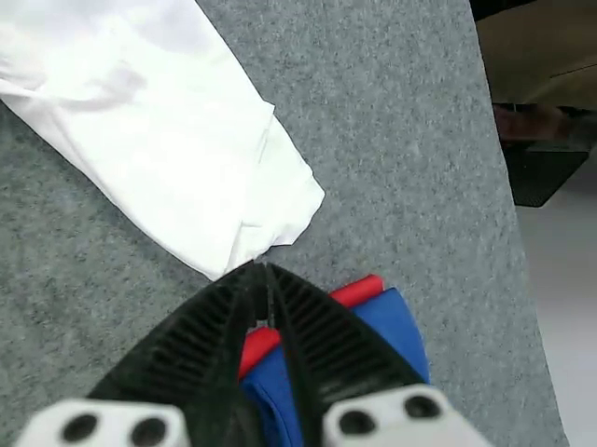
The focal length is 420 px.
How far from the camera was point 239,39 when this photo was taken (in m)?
0.280

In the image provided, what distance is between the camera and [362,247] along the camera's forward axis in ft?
1.153

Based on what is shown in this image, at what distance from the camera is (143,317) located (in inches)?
10.50

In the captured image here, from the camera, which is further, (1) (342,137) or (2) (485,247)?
(2) (485,247)

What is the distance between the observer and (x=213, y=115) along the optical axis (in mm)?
275

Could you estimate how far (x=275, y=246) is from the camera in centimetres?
30.9

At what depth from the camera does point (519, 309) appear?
46.7 cm

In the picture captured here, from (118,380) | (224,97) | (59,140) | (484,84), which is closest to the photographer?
(118,380)

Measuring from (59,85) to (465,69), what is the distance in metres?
0.330

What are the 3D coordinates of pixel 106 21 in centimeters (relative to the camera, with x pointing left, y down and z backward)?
(10.4, -11.0, -23.8)

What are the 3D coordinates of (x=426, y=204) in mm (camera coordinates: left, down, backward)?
(-121, -12, -383)

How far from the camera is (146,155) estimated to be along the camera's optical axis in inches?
10.11

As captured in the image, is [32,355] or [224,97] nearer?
[32,355]

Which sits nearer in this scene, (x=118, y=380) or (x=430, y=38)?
(x=118, y=380)

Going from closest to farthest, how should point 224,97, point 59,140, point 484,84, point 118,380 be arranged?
point 118,380 < point 59,140 < point 224,97 < point 484,84

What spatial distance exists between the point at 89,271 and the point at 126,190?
0.052 m

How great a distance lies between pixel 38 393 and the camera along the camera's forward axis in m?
0.243

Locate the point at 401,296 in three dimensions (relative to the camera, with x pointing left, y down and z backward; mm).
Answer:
(-97, 70, -378)

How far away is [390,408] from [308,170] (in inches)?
9.80

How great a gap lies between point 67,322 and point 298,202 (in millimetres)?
167

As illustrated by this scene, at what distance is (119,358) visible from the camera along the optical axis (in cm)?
26.2

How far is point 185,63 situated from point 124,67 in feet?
0.118

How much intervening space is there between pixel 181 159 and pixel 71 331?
0.396ft
